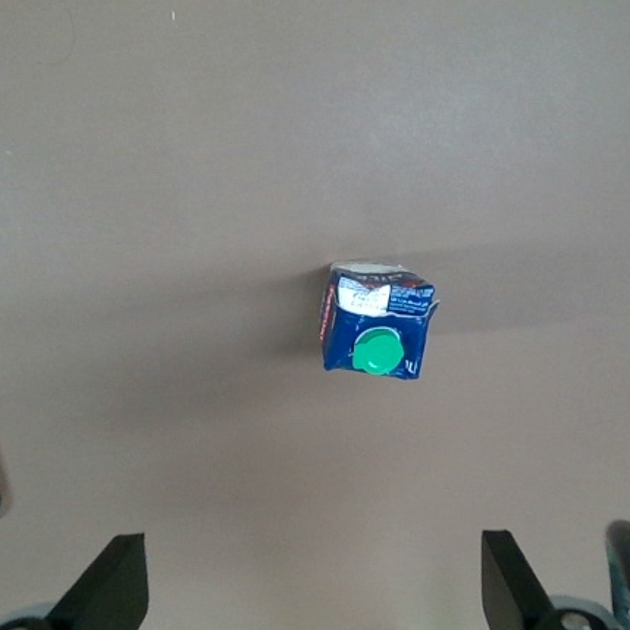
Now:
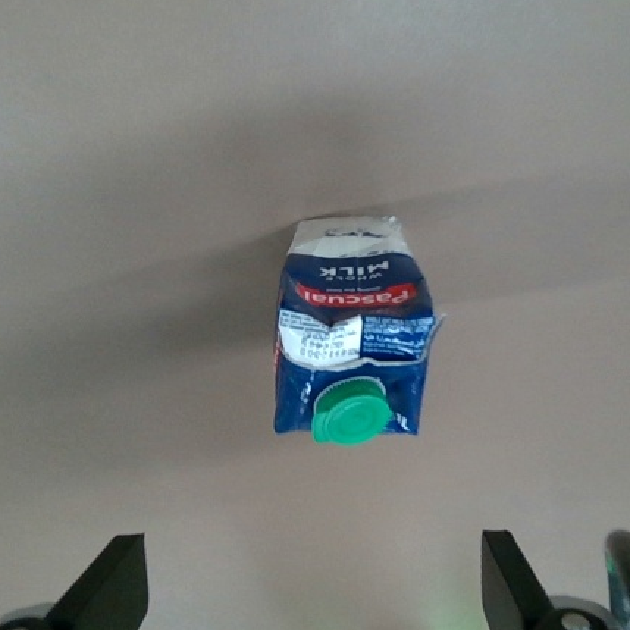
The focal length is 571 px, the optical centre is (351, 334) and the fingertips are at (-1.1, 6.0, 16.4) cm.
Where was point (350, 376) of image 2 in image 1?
[379, 325]
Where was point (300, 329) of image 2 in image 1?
[352, 289]
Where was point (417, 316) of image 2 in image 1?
[424, 287]
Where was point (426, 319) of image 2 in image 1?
[429, 289]
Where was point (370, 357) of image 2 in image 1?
[393, 312]
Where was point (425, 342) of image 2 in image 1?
[427, 305]
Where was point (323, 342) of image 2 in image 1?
[366, 297]
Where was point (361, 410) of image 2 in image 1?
[385, 348]
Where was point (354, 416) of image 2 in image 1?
[380, 352]
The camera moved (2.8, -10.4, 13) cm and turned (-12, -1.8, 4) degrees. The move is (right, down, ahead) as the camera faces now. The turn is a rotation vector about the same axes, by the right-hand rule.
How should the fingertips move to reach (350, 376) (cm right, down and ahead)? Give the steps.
Match in image 1: (379, 325)
Lens distortion: small
With the camera's turn undone = (379, 325) rotated by (12, 1.8, -4) degrees = (393, 200)
Parallax in y = 200 − 376 = -176 px
Pixels from centre = 200 − 334 = -134 px
Depth = (focal length × move down − pixels from centre × move ahead) / parallax = (571 × (-10.4) − (-134) × 13) / (-176) = (-5938.4 − (-1742)) / (-176) = -4196.4 / (-176) = 23.8 cm
Right of the camera = (x − centre x) × depth / focal length = (350 − 351) × 23.8 / 571 = 0.0 cm
Down from the camera = (y − centre y) × depth / focal length = (376 − 334) × 23.8 / 571 = 1.8 cm
Offset = (right, down, depth) − fingertips = (0.0, 1.8, 23.8) − (-1.1, 6.0, 16.4) = (1.1, -4.2, 7.4) cm
Between the fingers? no
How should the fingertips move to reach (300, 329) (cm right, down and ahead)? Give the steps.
Match in image 1: (352, 289)
Lens distortion: small
With the camera's turn undone = (352, 289) rotated by (12, 1.8, -4) degrees = (363, 164)
Parallax in y = 164 − 329 = -165 px
Pixels from centre = 164 − 334 = -170 px
Depth = (focal length × move down − pixels from centre × move ahead) / parallax = (571 × (-10.4) − (-170) × 13) / (-165) = (-5938.4 − (-2210)) / (-165) = -3728.4 / (-165) = 22.6 cm
Right of the camera = (x − centre x) × depth / focal length = (300 − 351) × 22.6 / 571 = -2.0 cm
Down from the camera = (y − centre y) × depth / focal length = (329 − 334) × 22.6 / 571 = -0.2 cm
Offset = (right, down, depth) − fingertips = (-2.0, -0.2, 22.6) − (-1.1, 6.0, 16.4) = (-0.9, -6.2, 6.2) cm
Between the fingers? no
